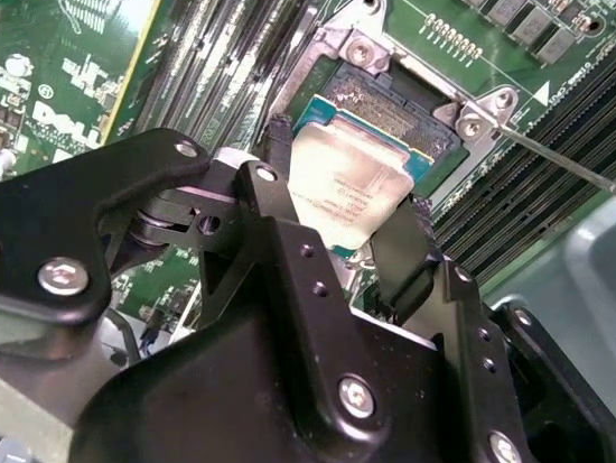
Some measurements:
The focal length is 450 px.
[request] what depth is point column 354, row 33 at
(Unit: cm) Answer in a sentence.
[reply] The range from the camera to point column 354, row 33 is 13.5 cm.
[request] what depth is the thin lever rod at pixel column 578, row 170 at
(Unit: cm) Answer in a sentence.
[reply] The range from the camera to the thin lever rod at pixel column 578, row 170 is 11.6 cm.
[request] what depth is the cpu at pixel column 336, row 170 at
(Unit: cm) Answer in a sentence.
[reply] The range from the camera to the cpu at pixel column 336, row 170 is 14.3 cm.
